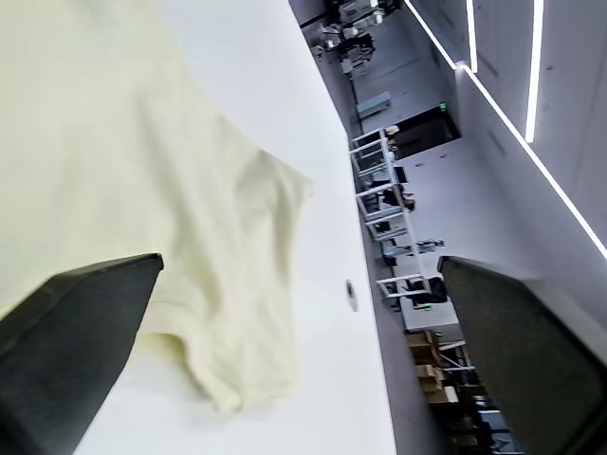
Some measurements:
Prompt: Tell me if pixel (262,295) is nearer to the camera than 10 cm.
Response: Nope.

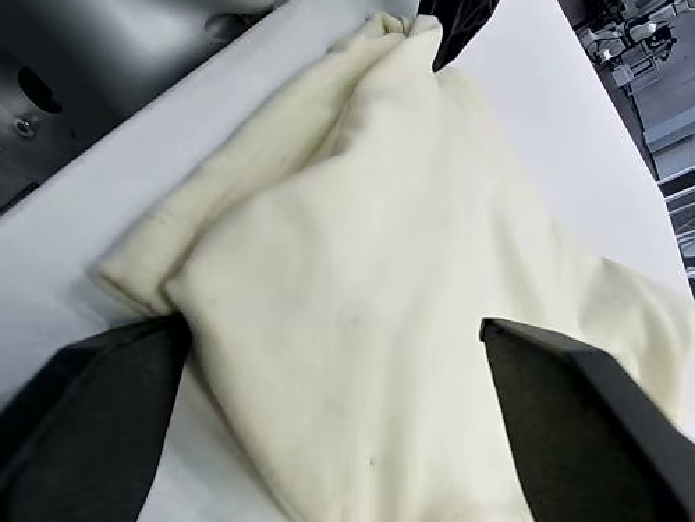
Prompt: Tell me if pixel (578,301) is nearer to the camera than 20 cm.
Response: Nope.

